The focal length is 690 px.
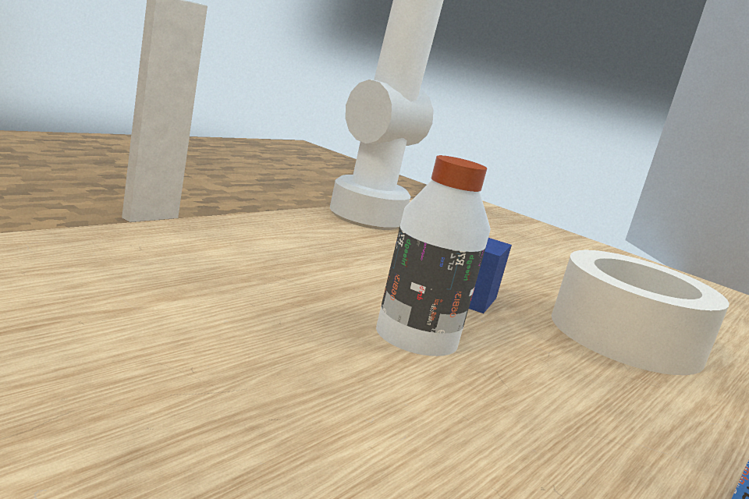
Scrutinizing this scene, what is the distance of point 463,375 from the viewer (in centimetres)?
38.8

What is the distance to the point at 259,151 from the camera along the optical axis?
560.3 centimetres

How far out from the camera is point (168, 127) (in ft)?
10.608

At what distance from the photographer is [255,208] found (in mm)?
3958

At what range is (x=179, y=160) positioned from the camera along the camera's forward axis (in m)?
3.344

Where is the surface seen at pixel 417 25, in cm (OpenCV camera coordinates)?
(3.8, -19.6, 60.0)

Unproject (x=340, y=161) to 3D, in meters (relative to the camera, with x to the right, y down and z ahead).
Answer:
(-0.296, -0.773, 6.000)

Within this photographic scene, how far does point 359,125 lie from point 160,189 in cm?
288.1

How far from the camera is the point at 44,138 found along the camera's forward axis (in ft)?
14.615

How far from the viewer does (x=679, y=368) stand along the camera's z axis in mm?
458

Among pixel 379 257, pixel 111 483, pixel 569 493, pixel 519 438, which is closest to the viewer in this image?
pixel 111 483

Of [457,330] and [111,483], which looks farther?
[457,330]

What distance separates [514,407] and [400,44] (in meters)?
0.362

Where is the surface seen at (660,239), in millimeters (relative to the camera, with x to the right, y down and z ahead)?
(2072, -71, 4979)

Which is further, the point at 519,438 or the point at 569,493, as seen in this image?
the point at 519,438

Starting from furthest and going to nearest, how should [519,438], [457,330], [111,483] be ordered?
[457,330] → [519,438] → [111,483]

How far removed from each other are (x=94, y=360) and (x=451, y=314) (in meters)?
0.192

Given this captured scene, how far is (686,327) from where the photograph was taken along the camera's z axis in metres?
0.447

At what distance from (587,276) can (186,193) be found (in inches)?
145.43

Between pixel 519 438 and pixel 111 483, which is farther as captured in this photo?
pixel 519 438

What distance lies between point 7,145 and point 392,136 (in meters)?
4.139

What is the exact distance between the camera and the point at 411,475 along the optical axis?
0.286 m

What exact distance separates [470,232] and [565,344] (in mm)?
137
